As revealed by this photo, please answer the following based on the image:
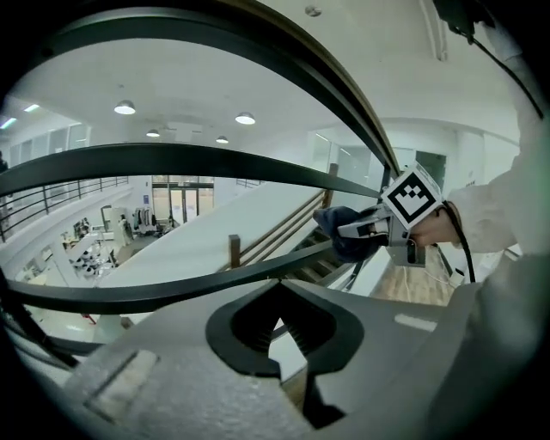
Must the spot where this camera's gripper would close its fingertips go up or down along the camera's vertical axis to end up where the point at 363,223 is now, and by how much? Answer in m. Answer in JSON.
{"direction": "up", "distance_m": 0.040}

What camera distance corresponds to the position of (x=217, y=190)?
7097mm

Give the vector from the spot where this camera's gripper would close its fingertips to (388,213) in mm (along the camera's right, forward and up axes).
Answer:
(174, 66, 59)

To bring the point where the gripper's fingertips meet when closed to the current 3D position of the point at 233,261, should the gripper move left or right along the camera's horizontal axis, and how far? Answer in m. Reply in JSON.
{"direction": "left", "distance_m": 0.632}

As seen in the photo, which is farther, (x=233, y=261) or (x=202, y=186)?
(x=202, y=186)

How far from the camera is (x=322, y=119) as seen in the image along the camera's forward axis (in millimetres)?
2406

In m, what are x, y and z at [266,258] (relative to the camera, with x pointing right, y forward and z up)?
(-0.173, 2.185, -0.719)

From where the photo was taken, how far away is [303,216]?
241.4 cm

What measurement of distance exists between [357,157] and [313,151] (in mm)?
1668

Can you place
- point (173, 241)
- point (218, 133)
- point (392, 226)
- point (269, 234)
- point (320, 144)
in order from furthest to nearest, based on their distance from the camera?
point (218, 133) → point (320, 144) → point (269, 234) → point (173, 241) → point (392, 226)

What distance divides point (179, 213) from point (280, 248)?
6820mm

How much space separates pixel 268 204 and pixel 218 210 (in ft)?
2.384

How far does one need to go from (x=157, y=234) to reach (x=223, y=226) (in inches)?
255.46

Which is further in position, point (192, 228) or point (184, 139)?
point (184, 139)

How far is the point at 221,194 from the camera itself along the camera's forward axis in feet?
23.866

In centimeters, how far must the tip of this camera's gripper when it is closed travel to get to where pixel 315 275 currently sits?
213.0

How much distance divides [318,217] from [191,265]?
1.889 meters

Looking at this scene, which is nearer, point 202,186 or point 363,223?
point 363,223

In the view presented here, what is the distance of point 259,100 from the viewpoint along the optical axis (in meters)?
3.248

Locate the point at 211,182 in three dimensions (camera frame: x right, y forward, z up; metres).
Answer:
(-3.708, 6.861, 1.949)

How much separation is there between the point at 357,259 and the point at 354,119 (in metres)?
0.321

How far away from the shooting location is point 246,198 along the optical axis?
1731mm

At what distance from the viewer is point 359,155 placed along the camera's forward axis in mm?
3618

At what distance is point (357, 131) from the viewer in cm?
28.5

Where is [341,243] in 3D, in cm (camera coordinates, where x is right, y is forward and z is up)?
(13.7, 25.7, -5.7)

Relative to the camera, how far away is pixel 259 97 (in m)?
3.128

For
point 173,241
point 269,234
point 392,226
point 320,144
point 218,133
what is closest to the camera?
point 392,226
